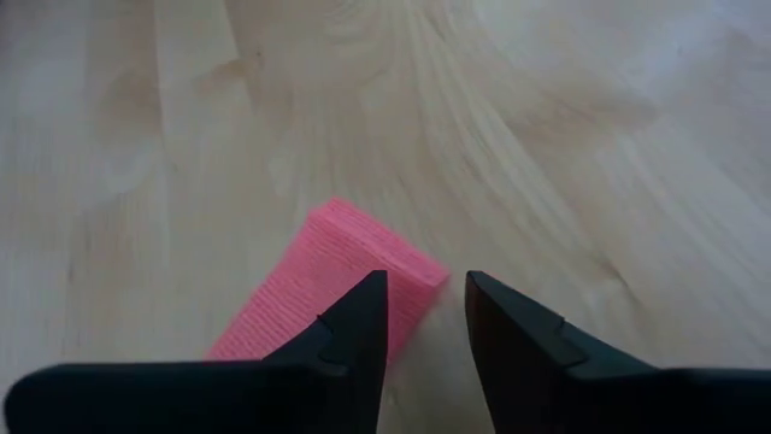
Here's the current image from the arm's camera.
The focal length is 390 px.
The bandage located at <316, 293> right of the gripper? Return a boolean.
false
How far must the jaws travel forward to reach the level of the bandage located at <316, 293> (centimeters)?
1.7
